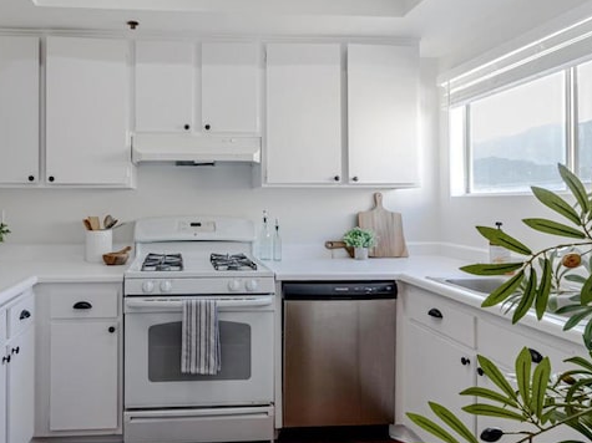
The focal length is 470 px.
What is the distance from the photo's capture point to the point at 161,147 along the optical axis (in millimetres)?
2678

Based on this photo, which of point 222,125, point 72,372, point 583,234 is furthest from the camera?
point 222,125

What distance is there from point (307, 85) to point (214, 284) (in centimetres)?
132

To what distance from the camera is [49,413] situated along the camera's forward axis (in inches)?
90.4

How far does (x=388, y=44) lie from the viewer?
2926mm

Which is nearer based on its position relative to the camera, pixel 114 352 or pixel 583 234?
pixel 583 234

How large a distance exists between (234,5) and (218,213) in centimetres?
126

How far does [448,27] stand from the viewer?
2.74 m

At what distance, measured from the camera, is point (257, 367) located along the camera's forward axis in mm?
2448

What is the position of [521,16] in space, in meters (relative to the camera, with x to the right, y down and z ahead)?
(1.14, -1.05, 2.45)

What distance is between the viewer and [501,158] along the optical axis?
2.74 m

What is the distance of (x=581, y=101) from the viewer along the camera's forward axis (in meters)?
2.16

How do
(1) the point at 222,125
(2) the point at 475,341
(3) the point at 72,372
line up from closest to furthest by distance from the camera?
(2) the point at 475,341
(3) the point at 72,372
(1) the point at 222,125

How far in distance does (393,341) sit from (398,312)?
155 millimetres

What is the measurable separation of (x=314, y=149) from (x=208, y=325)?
4.00ft

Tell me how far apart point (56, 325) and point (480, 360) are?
2197mm

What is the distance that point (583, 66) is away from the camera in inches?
84.1

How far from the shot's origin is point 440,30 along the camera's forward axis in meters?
2.78

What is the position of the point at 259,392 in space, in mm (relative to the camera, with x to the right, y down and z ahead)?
(-190, 880, 2452)

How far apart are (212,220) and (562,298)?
6.24 ft

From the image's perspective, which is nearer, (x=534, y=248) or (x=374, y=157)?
(x=534, y=248)

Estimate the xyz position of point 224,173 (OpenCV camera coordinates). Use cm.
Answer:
(-47, -31, 305)
